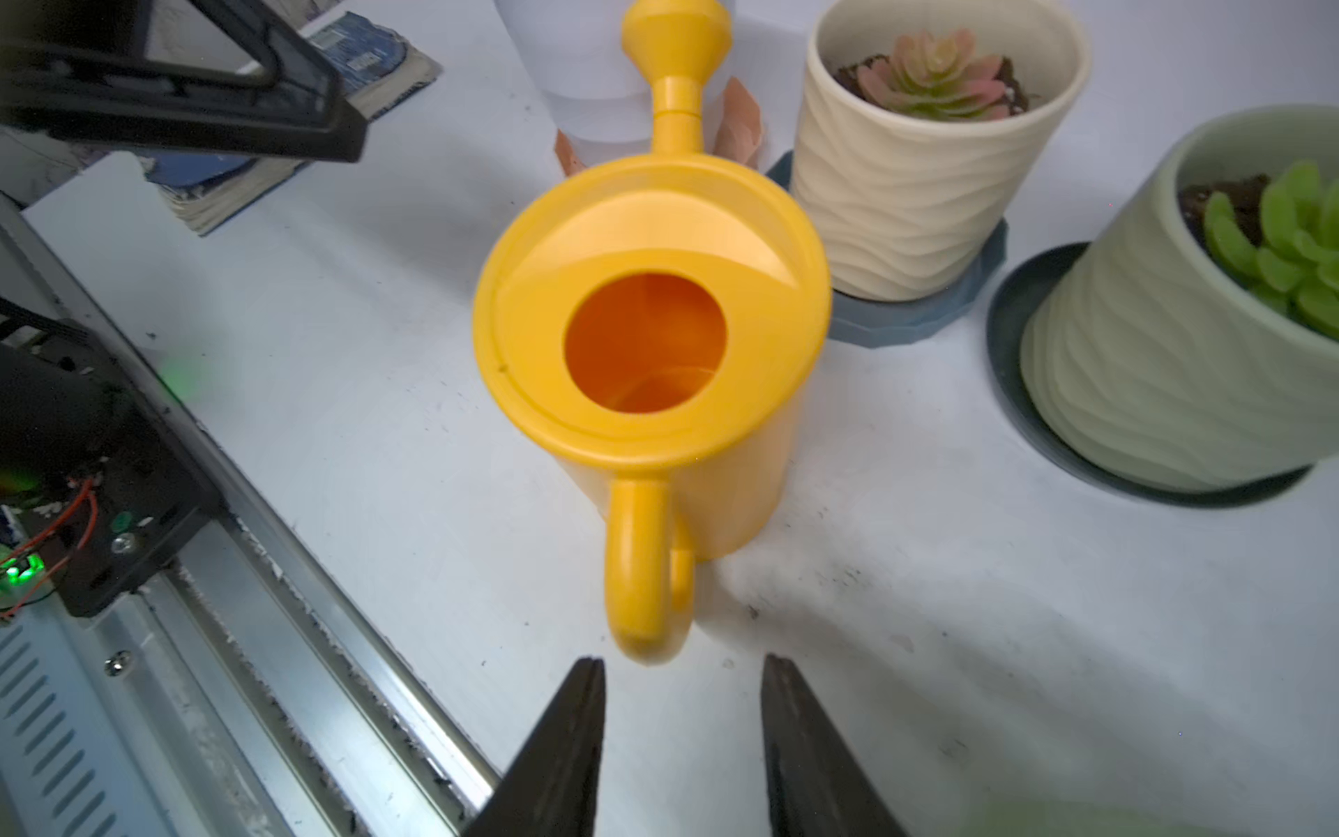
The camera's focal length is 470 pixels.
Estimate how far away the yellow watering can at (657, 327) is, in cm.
11.4
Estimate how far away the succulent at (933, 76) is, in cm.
18.7
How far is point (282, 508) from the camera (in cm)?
24.1
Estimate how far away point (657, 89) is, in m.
0.177
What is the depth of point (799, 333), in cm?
11.1
